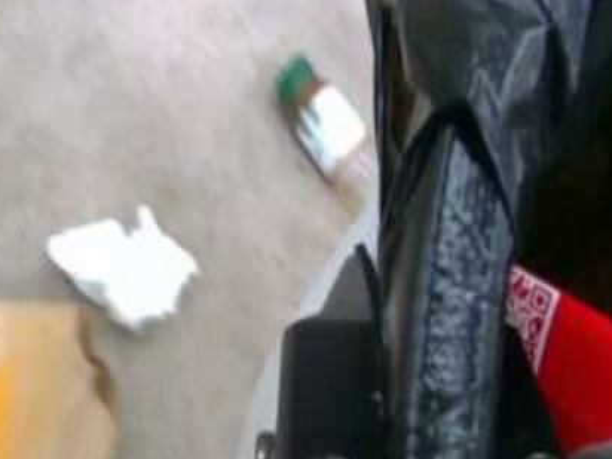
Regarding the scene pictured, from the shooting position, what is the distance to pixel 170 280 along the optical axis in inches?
22.07

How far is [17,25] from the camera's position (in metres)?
0.609

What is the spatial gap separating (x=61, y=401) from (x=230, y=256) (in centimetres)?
22.7

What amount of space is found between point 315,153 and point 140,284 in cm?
21.7

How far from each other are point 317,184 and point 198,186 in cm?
13.1

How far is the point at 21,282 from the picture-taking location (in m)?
0.511

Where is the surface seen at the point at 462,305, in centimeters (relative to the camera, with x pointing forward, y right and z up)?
(9.6, 2.1, -0.8)

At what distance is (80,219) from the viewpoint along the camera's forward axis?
56.1cm

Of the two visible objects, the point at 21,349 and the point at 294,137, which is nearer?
the point at 21,349

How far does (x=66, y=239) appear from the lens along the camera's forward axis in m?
0.541

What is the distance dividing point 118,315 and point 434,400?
0.461m

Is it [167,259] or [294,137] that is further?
[294,137]

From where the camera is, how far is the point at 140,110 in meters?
0.639

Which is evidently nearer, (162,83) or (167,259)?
(167,259)

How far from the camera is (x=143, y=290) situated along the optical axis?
545 millimetres

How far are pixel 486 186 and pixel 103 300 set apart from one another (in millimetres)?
464

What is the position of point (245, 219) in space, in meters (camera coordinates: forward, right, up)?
(0.650, -0.054, 0.006)

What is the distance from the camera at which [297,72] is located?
2.323 ft

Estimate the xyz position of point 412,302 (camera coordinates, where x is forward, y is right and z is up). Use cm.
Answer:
(9.8, 1.4, -0.7)

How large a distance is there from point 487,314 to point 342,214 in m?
0.621

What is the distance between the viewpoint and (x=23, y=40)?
605 mm

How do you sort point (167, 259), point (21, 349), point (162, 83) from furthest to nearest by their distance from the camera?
point (162, 83), point (167, 259), point (21, 349)

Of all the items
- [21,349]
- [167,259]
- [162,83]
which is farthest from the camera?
[162,83]
